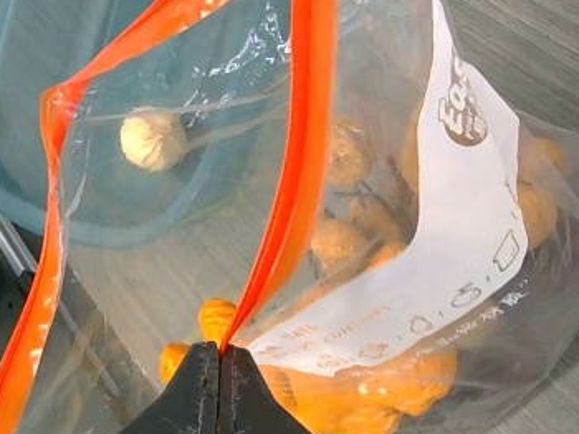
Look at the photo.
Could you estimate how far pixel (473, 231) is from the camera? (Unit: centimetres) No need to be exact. About 18 cm.
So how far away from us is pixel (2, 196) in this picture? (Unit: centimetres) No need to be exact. I'd estimate 45 cm.
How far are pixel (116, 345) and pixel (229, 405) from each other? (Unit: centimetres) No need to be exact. 40 cm
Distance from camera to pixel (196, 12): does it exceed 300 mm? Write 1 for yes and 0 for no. 0
